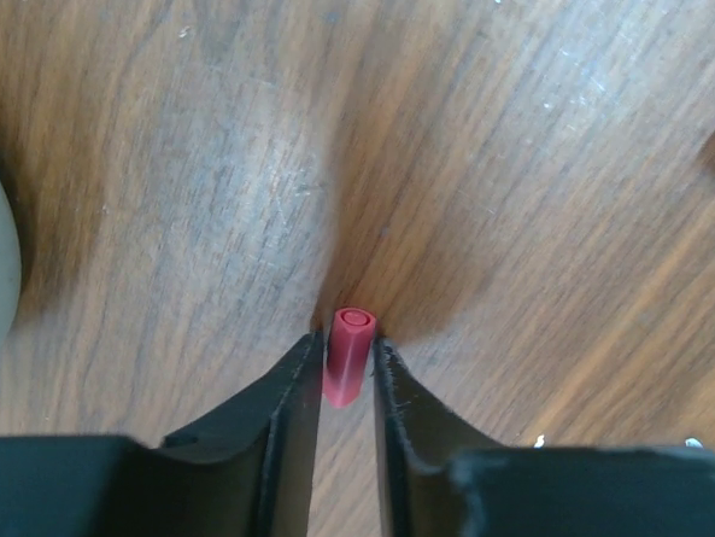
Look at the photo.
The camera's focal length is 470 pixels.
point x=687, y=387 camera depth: 0.148m
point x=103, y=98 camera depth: 0.122m
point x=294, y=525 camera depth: 0.084m
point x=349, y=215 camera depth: 0.131m
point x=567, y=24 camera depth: 0.105m
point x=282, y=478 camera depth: 0.069m
